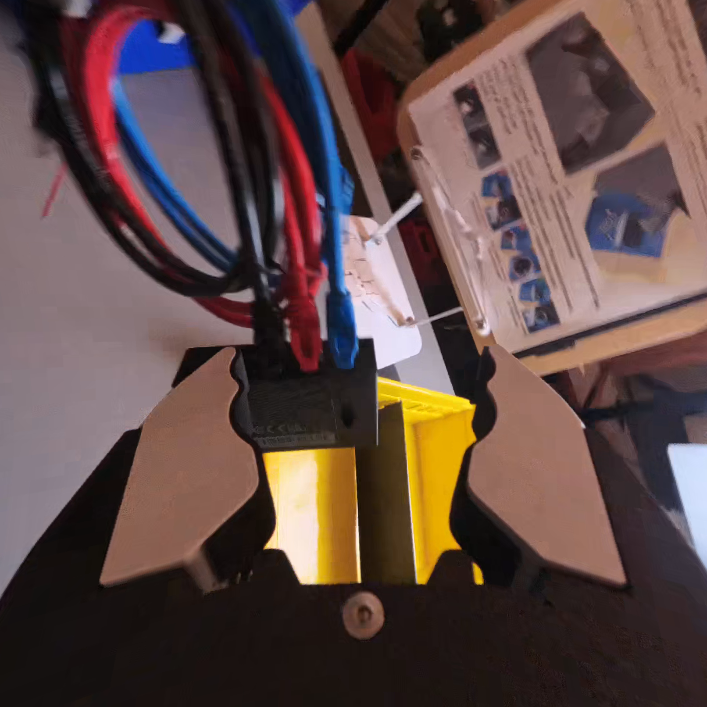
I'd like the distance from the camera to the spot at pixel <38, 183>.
270mm
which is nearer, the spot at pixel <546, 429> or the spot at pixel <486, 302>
The spot at pixel <546, 429>
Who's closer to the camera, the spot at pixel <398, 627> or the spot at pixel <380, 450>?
The spot at pixel <398, 627>
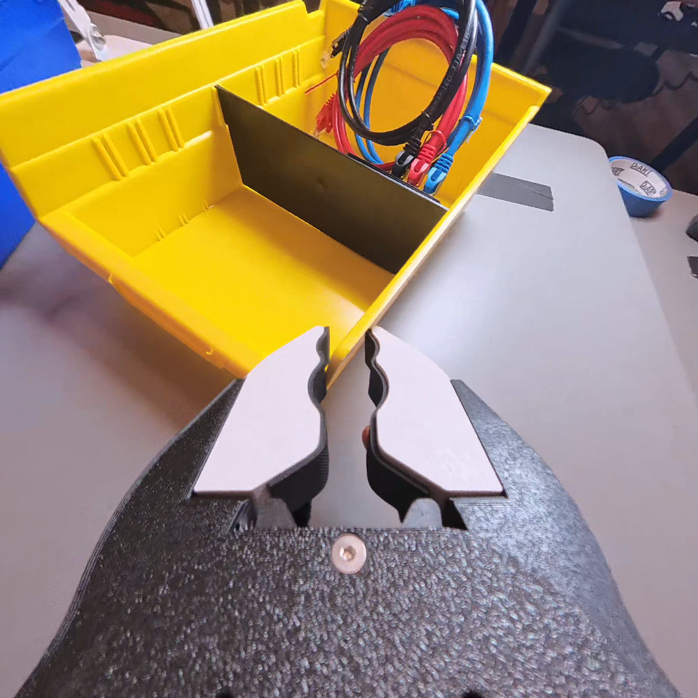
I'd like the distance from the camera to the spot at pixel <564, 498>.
62mm
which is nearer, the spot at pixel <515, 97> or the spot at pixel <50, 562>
The spot at pixel <50, 562>
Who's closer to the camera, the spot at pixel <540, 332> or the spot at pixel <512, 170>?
The spot at pixel <540, 332>
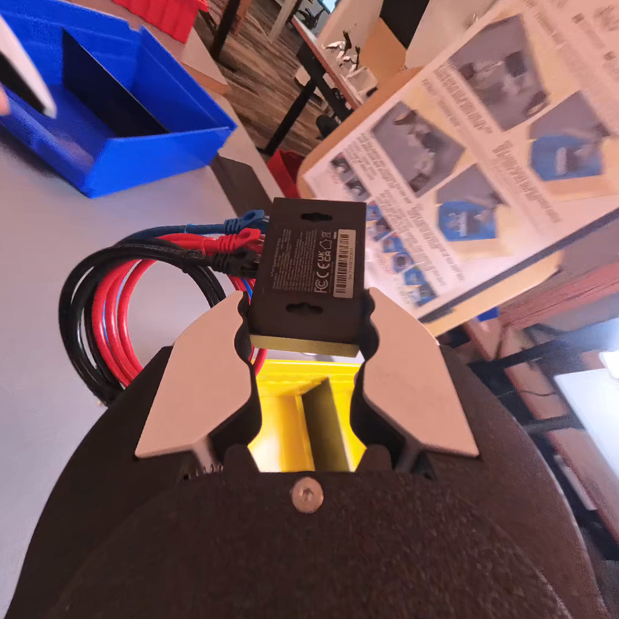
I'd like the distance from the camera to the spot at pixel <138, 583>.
40mm
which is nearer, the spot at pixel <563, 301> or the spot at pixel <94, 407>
The spot at pixel <94, 407>
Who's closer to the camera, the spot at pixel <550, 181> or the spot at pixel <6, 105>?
The spot at pixel <6, 105>
